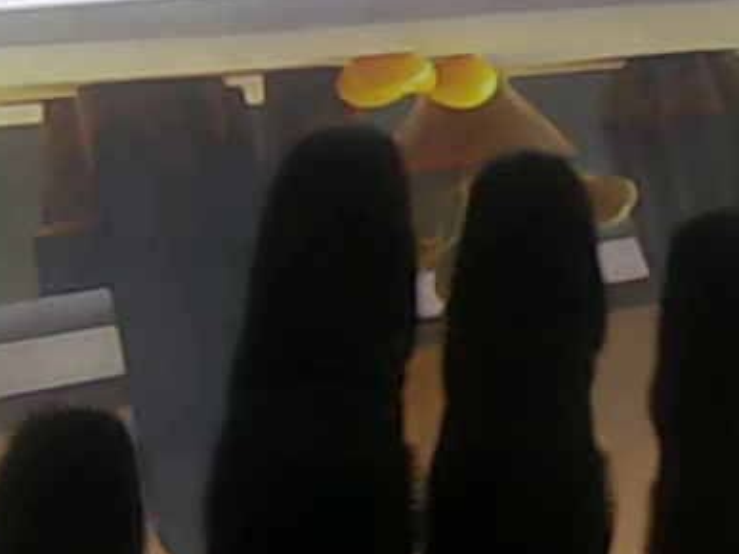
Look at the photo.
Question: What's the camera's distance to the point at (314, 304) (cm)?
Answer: 11.4 centimeters.

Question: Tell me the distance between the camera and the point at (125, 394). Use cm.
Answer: 56.9 centimeters.

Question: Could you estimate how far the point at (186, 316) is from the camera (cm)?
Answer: 57.8 centimeters.

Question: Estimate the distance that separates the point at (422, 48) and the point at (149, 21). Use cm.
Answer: 15.0 centimeters.

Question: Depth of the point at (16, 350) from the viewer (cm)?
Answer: 55.7 centimeters.

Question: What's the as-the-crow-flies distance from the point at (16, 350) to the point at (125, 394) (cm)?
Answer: 5.7 centimeters.

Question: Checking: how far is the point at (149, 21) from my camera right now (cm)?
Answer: 57.8 centimeters.

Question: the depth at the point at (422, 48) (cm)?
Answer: 61.2 centimeters.

